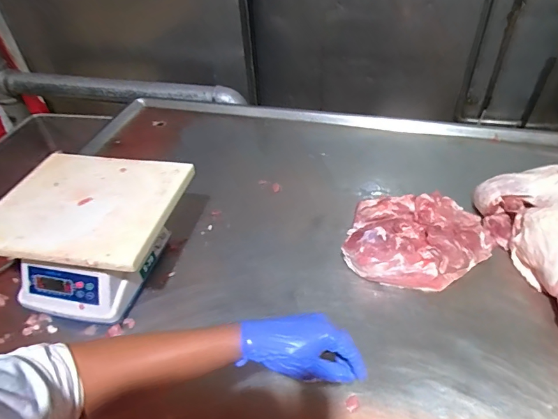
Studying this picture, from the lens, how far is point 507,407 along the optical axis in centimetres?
67.7

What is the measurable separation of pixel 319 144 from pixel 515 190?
0.61 meters

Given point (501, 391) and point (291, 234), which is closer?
point (501, 391)

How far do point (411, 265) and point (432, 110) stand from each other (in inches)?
60.82

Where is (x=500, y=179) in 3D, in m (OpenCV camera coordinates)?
(0.553, -0.076, 0.961)

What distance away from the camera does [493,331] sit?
0.78 meters

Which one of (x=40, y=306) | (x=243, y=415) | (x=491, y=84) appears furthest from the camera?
(x=491, y=84)

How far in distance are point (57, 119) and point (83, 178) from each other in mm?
1186

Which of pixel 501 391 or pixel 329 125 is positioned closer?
pixel 501 391

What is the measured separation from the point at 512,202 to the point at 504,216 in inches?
1.69

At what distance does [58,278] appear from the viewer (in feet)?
2.70

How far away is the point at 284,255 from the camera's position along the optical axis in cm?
95.2

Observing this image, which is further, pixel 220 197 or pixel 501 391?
pixel 220 197

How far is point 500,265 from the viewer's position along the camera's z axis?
0.88 meters

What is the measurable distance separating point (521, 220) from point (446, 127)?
1.644ft

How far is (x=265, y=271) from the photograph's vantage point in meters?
0.93

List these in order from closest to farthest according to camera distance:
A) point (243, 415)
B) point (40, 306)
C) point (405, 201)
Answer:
point (243, 415) < point (40, 306) < point (405, 201)

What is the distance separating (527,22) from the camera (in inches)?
70.53

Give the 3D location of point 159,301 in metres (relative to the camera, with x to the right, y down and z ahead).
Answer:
(-0.263, 0.202, 0.894)

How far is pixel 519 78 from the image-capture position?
76.31 inches

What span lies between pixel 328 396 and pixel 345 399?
3.1 cm

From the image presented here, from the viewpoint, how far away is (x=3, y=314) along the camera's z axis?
90.7cm

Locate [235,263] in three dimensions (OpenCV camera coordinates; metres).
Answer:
(-0.103, 0.130, 0.968)
